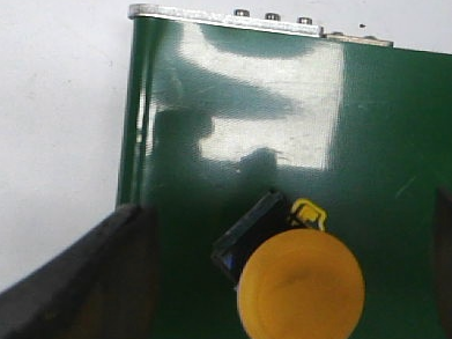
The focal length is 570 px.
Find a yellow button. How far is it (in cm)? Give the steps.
Pixel: (302, 287)
Opposite edges: (238, 295), (364, 295)
Span in the image = 364 - 238 = 126 px
Actual span ~ 3.7 cm
Depth = focal length * actual span / span in the image = 570 * 3.7 / 126 = 16.7 cm
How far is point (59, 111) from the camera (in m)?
0.288
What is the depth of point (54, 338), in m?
0.074
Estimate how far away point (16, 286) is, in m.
0.082
